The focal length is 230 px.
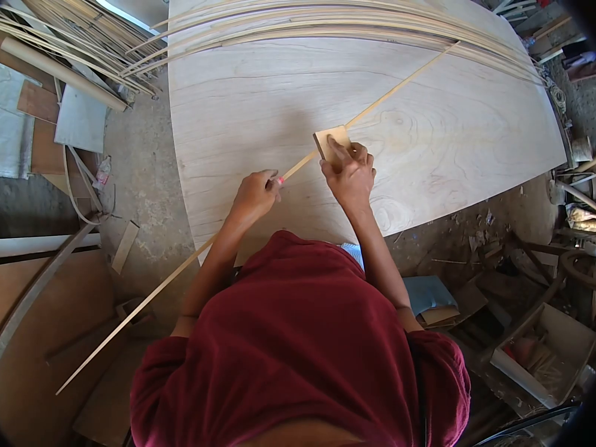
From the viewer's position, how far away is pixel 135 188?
1.18 m

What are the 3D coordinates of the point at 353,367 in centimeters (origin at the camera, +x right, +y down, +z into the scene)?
(5.2, 12.9, 17.2)

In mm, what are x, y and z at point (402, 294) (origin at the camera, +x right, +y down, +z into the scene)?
(186, 126, 363)

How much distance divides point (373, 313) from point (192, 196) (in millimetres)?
466

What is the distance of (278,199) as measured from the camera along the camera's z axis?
15.91 inches

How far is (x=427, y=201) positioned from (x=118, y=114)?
1857 mm

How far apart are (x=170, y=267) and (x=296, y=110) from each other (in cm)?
120.8

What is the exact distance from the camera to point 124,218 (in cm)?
117.1

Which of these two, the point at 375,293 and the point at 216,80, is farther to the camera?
the point at 216,80

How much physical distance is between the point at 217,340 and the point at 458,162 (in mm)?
793

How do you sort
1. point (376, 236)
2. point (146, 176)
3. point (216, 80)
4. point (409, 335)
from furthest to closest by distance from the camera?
point (146, 176), point (216, 80), point (376, 236), point (409, 335)

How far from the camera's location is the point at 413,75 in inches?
22.54

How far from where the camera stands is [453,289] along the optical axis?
1.27 metres

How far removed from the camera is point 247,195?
336 millimetres

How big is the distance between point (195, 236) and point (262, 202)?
27.2cm

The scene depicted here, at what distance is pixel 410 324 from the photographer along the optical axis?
11.71 inches

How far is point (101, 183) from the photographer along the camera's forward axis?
1120 millimetres

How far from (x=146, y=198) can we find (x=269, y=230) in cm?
110.3

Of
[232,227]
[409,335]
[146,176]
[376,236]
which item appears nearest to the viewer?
[409,335]

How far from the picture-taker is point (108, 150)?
112.8 centimetres

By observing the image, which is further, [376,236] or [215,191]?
[215,191]

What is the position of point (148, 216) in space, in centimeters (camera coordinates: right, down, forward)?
(-92.4, -4.0, 120.3)
